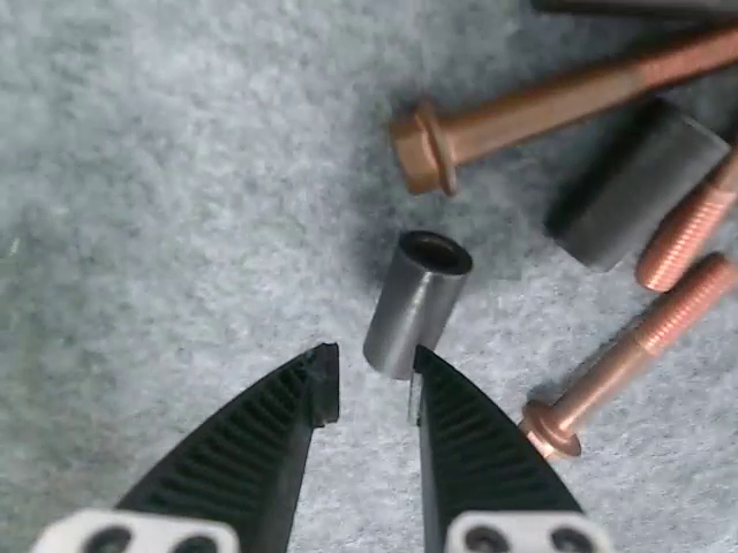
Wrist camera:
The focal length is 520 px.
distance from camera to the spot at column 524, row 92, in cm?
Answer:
10.0 cm.
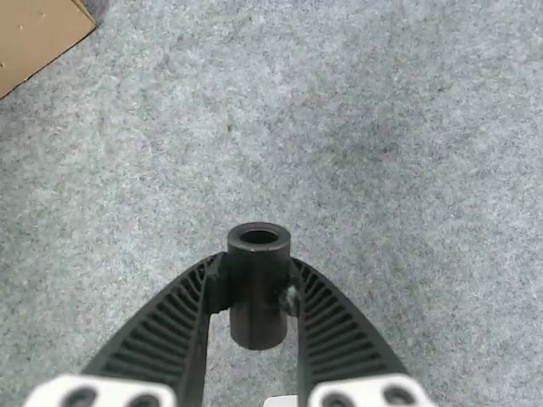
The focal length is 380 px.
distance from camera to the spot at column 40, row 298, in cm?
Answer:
26.5 cm.
